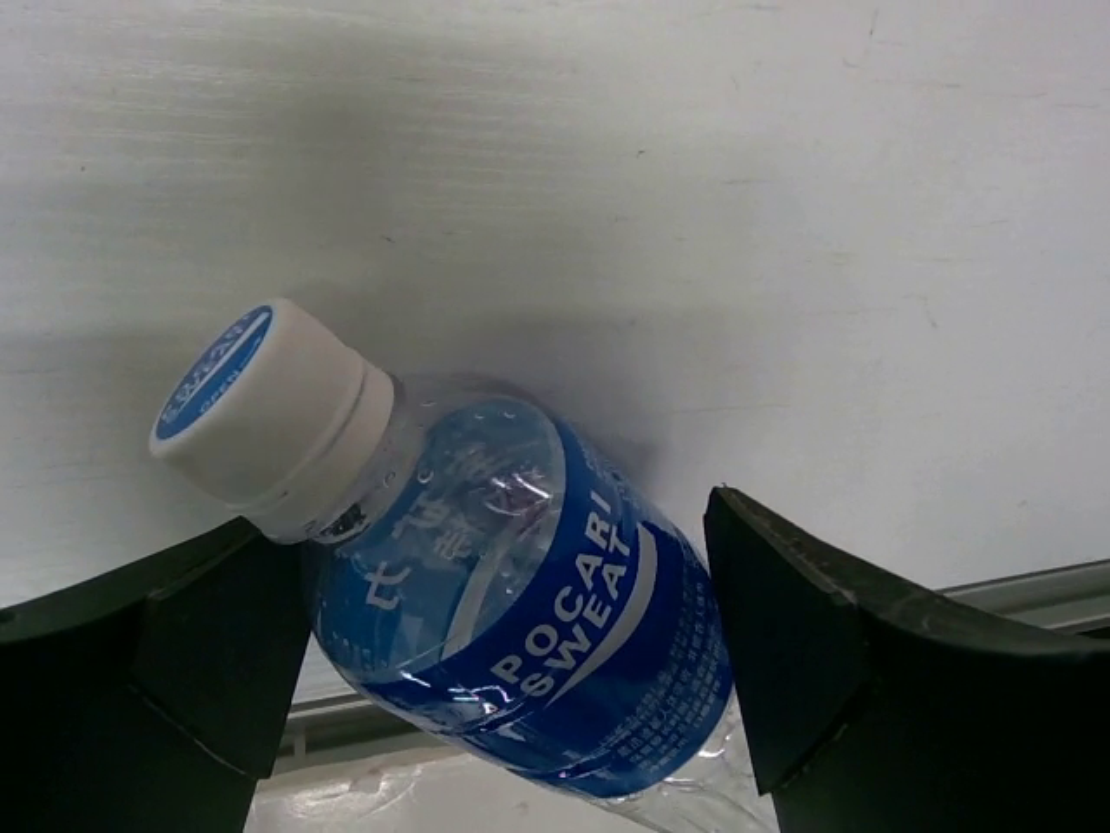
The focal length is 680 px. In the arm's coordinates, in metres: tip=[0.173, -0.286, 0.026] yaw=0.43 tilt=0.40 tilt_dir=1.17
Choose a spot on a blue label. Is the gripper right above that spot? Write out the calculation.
Blue label: pixel (580, 675)
Going straight down, the gripper lands at: (517, 499)
Gap right in the picture: about -0.003 m
Gap up in the picture: about 0.005 m (as if seen from straight overhead; perspective puts the point's pixel below the landing spot)
Picture right, in the arm's axes = (cos(yaw), sin(yaw)) = (cos(0.43), sin(0.43)) = (0.909, 0.417)
Picture up, in the arm's axes = (-sin(yaw), cos(yaw)) = (-0.417, 0.909)
Move = gap right * picture right + gap up * picture up = -0.003 * (0.909, 0.417) + 0.005 * (-0.417, 0.909) = (-0.005, 0.003) m
New position = tip + move = (0.173, -0.286) + (-0.005, 0.003) = (0.168, -0.283) m
Length of the move = sqrt((-0.005)^2 + 0.003^2) = 0.006 m
Lined up (within 0.02 m)? 0.006 < 0.02, so yes
